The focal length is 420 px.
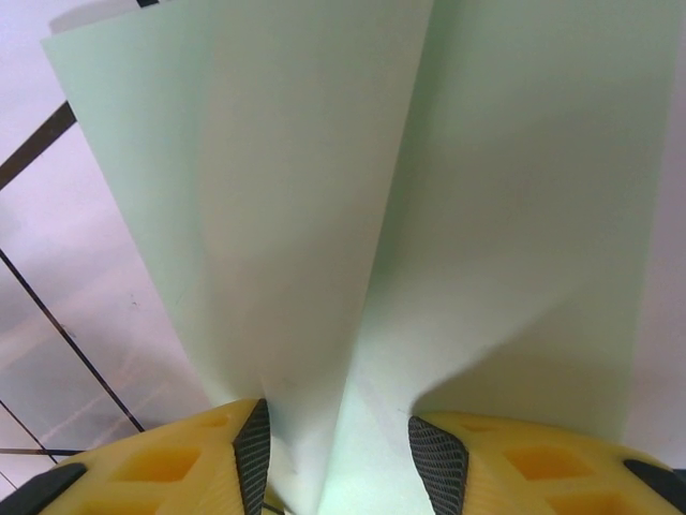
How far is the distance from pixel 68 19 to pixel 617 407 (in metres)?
0.102

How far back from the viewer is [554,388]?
0.216 feet

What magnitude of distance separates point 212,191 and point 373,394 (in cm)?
4.9

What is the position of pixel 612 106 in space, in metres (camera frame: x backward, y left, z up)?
(-0.045, -0.029, 0.017)

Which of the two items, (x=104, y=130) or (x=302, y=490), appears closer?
(x=104, y=130)

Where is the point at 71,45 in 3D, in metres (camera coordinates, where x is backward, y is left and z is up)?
(-0.068, 0.044, 0.035)

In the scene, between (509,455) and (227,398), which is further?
(227,398)

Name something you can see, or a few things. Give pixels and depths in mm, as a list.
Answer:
- paper [429, 193]: 58 mm

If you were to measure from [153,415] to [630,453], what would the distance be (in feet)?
0.387

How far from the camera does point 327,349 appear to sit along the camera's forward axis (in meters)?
0.082

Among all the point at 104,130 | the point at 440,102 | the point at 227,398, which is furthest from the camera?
the point at 227,398

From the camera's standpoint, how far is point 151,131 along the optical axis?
0.234 feet

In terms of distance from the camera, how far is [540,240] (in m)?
0.055

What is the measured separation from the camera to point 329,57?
0.178 feet

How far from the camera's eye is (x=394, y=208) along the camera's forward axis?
0.061 metres

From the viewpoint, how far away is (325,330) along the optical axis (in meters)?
0.080

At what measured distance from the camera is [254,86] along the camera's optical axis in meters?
0.060

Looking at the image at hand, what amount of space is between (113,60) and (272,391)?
71 millimetres
